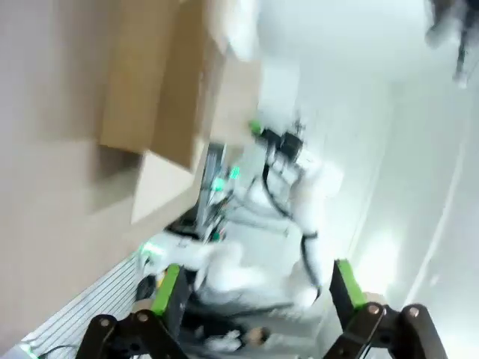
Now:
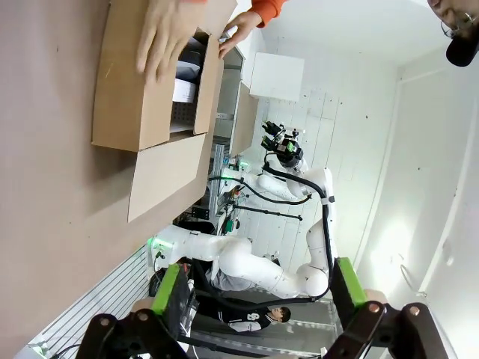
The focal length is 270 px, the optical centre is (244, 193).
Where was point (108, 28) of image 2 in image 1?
[126, 29]
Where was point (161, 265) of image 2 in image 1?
[149, 271]
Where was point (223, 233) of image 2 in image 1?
[210, 244]
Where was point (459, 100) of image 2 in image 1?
[449, 123]
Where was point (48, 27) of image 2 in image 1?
[70, 20]
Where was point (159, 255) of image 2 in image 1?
[148, 261]
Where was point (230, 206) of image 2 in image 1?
[217, 217]
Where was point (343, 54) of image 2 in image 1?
[338, 74]
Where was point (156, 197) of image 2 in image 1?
[157, 200]
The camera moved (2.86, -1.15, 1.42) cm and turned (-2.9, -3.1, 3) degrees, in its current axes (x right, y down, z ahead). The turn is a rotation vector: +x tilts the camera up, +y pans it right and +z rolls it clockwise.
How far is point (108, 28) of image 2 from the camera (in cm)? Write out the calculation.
In image 1: (126, 29)
Lens distortion: too large to triangulate
Depth ≈ 33.9 cm
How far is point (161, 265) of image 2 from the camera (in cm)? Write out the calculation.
In image 1: (149, 271)
Lens distortion: too large to triangulate
Depth ≈ 105.5 cm
